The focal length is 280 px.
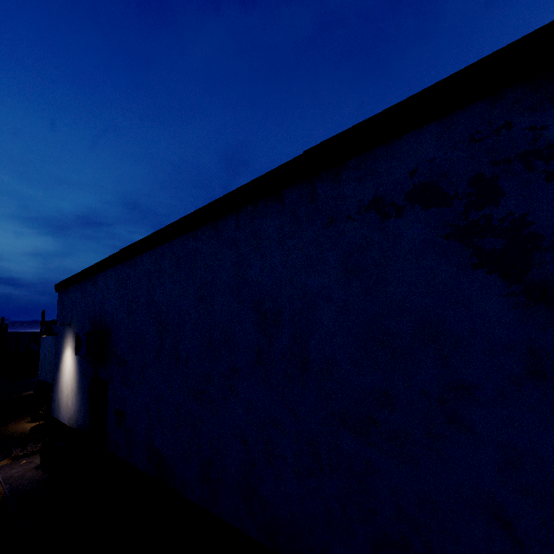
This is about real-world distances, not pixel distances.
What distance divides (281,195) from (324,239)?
0.86 meters

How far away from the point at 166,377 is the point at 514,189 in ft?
16.5

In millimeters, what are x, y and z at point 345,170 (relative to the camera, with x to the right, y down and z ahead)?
(701, -1080, 2822)

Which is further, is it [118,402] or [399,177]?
[118,402]

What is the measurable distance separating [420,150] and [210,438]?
4.21m

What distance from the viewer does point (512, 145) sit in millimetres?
1980

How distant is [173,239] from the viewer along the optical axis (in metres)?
4.89

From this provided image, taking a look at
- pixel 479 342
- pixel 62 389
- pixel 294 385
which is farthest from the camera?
pixel 62 389

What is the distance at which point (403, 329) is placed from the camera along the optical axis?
7.70 feet

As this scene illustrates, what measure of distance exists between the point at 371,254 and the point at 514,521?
6.82 ft

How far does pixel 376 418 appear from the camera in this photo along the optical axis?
95.7 inches

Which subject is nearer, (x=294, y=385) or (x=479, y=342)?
(x=479, y=342)

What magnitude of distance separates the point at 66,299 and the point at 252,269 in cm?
841

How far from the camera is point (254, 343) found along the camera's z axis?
136 inches

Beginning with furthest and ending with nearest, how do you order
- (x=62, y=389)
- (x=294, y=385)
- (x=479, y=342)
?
1. (x=62, y=389)
2. (x=294, y=385)
3. (x=479, y=342)

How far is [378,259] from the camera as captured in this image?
253 centimetres

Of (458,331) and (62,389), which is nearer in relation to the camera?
(458,331)

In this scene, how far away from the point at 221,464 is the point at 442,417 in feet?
9.47

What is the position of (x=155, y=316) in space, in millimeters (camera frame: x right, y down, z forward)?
(-2238, 725, 5098)

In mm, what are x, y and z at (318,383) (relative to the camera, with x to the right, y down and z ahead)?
(428, 1089, 2822)

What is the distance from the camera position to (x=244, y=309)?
3607 millimetres

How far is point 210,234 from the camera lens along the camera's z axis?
13.8 feet

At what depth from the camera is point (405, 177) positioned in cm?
244
